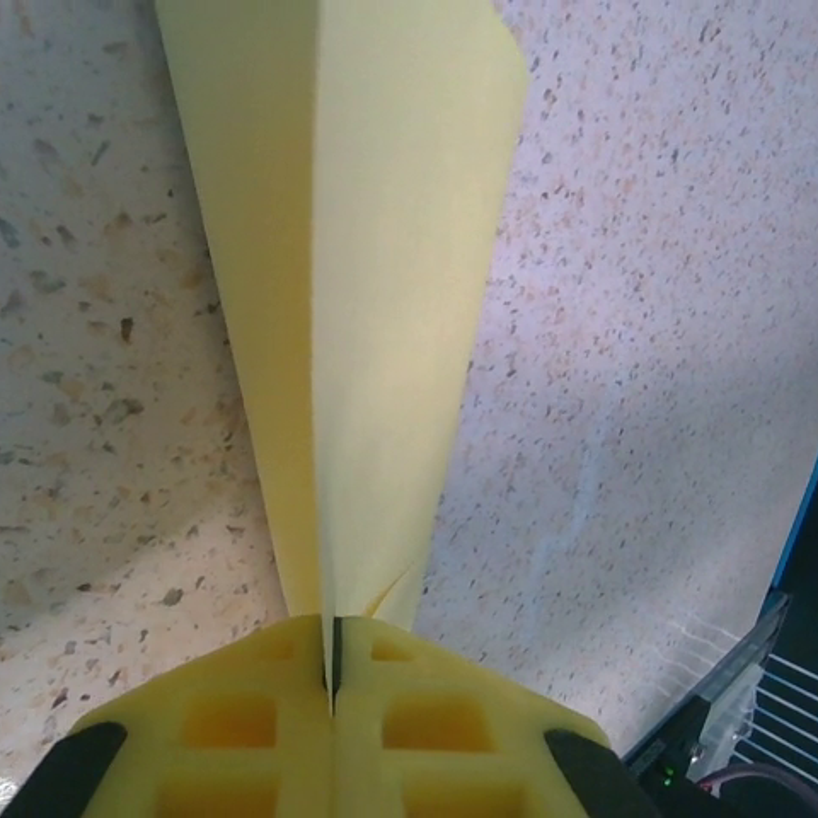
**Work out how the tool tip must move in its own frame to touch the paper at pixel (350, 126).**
Right by 0.2 cm, up by 6.6 cm, forward by 3.6 cm

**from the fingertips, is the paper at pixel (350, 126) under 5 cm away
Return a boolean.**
False

